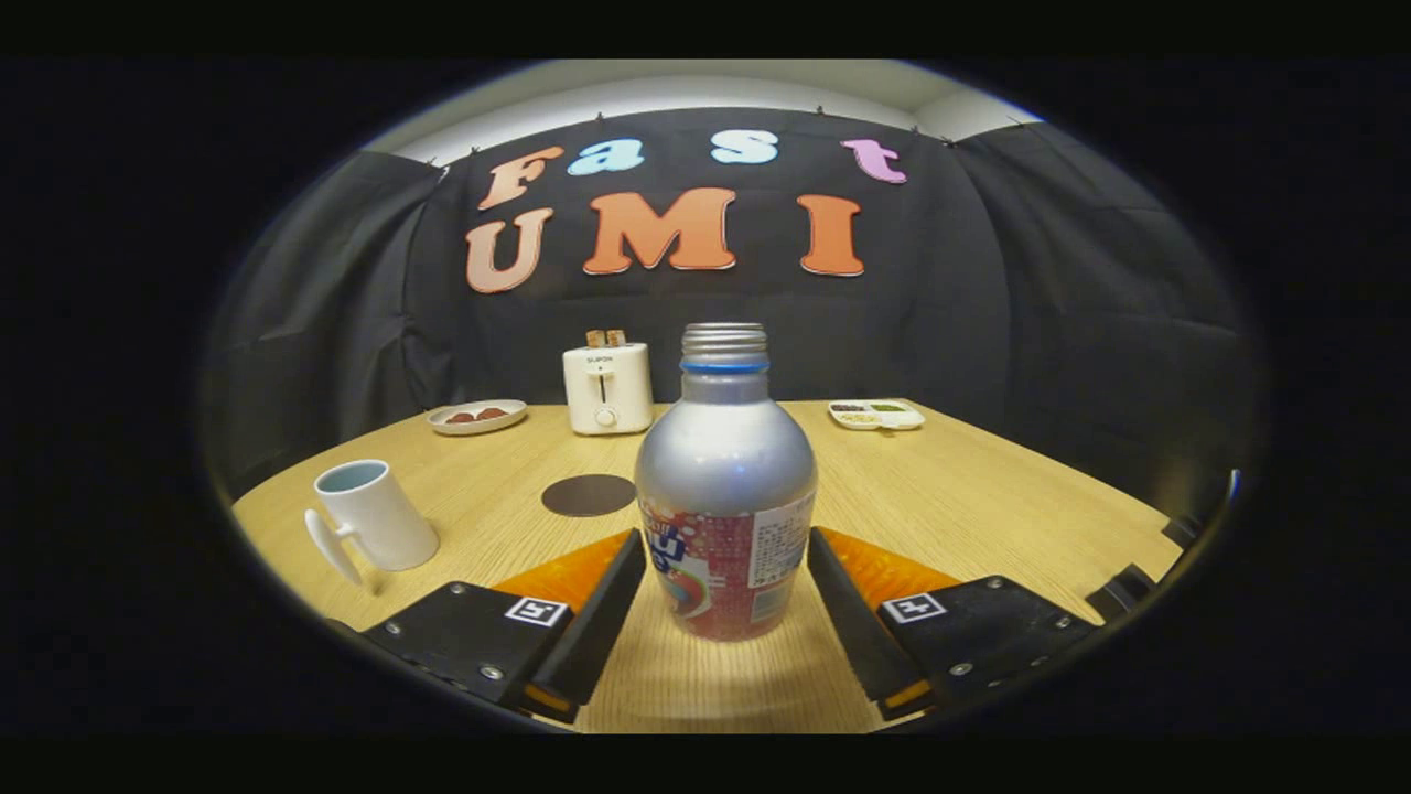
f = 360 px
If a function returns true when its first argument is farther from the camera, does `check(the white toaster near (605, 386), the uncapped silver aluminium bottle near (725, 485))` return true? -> yes
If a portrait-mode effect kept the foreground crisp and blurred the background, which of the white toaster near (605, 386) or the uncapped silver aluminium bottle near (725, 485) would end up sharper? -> the uncapped silver aluminium bottle
